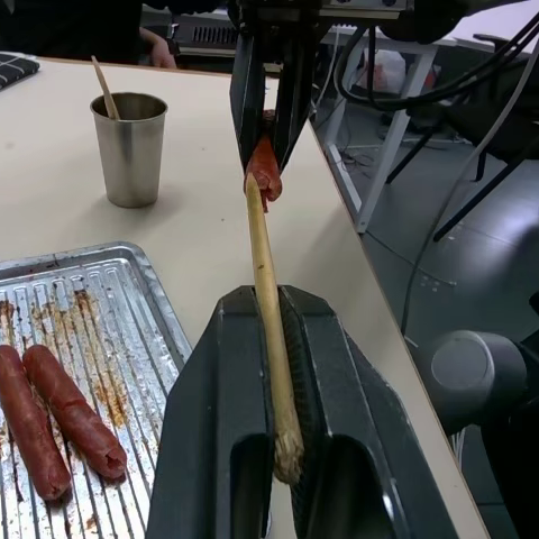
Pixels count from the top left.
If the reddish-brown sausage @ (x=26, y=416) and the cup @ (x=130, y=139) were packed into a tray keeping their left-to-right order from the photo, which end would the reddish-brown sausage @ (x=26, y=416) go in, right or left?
left

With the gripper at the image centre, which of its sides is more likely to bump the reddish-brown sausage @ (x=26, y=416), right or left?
left

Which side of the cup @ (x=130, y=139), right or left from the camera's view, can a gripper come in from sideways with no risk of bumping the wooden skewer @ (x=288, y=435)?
left

